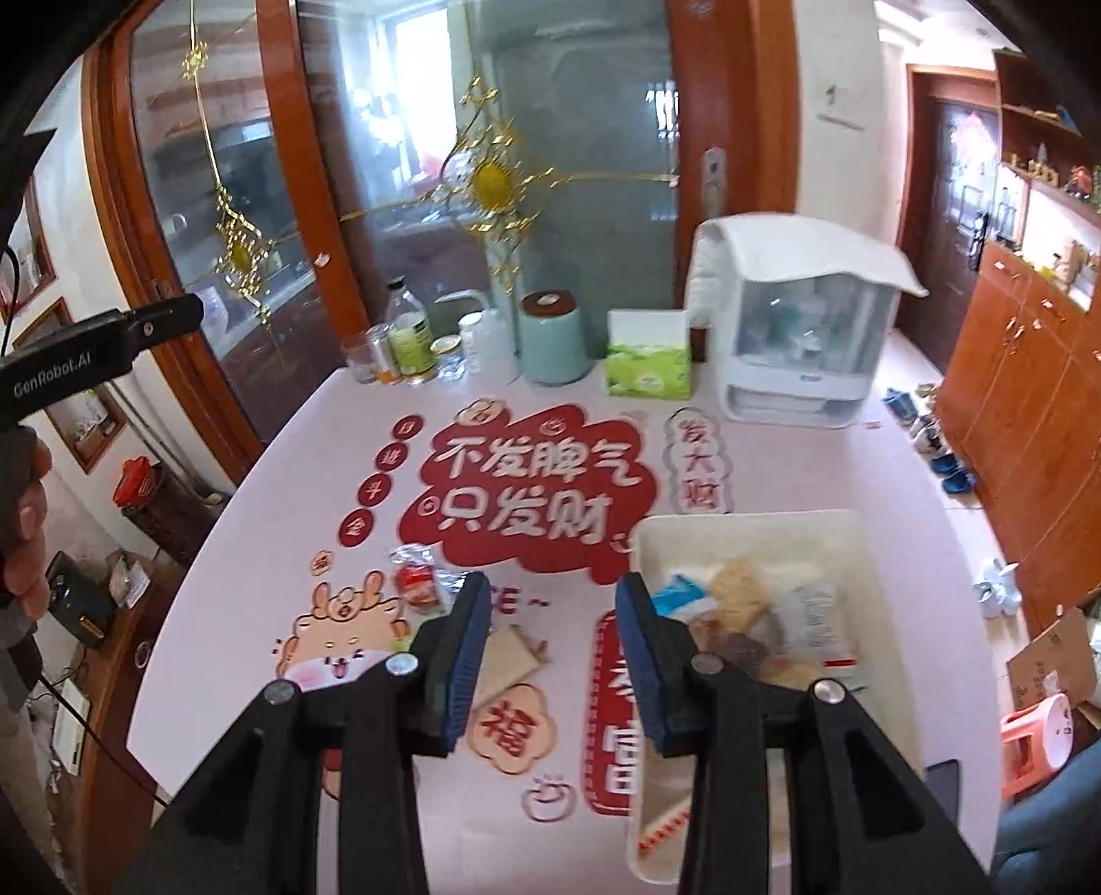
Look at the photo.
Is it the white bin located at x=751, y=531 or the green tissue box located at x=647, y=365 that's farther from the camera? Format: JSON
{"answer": "green tissue box"}
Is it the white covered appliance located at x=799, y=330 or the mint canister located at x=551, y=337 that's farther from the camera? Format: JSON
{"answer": "mint canister"}
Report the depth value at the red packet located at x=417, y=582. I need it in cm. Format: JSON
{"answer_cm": 41.7}
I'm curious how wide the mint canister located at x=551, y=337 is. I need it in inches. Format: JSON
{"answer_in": 4.0}
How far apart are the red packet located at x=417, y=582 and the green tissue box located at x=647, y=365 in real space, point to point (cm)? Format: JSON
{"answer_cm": 44.0}
